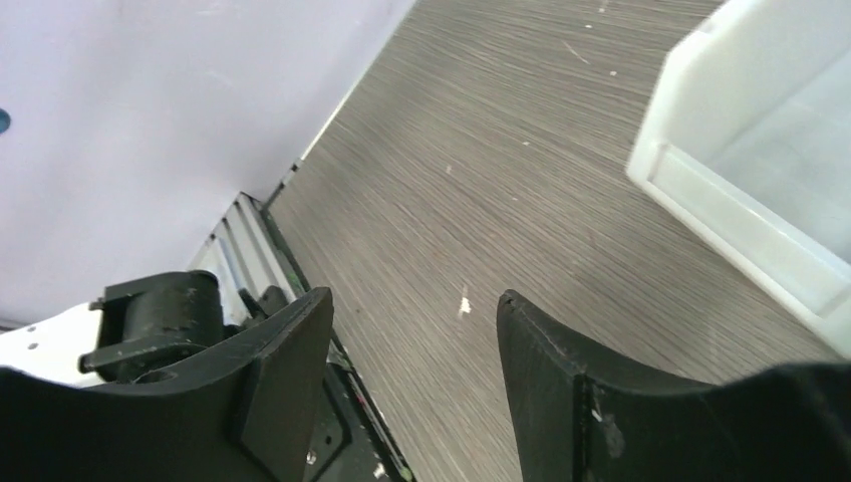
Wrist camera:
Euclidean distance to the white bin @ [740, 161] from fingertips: 19.4 cm
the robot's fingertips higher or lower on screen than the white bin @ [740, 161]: lower
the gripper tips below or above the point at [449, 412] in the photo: above
